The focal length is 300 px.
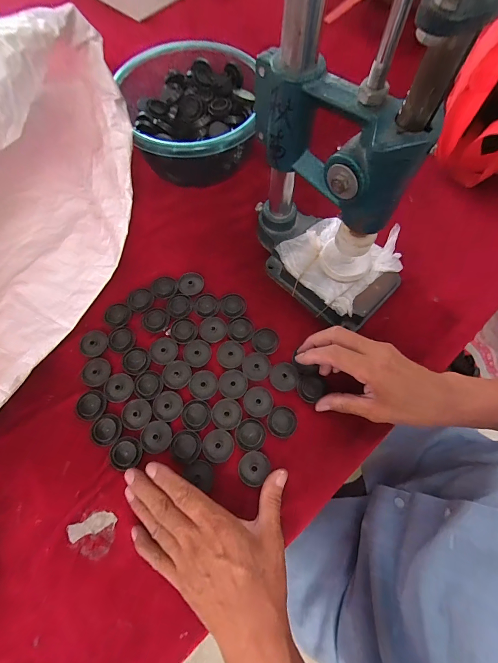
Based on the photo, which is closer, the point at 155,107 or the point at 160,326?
the point at 160,326

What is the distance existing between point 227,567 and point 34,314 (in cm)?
34.4

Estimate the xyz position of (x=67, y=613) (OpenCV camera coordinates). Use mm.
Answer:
(-167, 259, 278)

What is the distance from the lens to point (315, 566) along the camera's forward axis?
0.41 meters

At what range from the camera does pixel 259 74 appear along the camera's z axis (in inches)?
10.24

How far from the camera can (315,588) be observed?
402 millimetres

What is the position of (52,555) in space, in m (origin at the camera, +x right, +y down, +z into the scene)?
(-0.190, 0.218, 0.293)

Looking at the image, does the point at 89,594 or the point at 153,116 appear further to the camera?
the point at 153,116

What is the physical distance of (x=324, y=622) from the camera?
14.89 inches

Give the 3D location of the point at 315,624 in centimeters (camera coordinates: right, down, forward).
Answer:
(8.4, 37.0, 38.2)

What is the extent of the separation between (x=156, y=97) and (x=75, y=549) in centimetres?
59.3

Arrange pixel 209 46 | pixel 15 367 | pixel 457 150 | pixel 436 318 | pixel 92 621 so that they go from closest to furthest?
pixel 92 621 < pixel 15 367 < pixel 436 318 < pixel 209 46 < pixel 457 150

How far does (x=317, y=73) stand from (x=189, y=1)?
28.18 inches

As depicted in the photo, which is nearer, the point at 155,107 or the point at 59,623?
the point at 59,623

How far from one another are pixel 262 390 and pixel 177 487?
0.13 metres

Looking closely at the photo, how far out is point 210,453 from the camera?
32.1 cm

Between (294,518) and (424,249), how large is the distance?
1.183ft

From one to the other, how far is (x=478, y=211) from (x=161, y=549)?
57.2 centimetres

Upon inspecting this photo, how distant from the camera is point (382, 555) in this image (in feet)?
1.17

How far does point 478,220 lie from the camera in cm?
42.9

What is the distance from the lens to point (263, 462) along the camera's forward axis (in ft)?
1.04

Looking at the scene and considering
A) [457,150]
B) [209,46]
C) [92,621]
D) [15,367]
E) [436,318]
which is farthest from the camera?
[457,150]

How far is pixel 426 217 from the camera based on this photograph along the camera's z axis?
40.5 cm
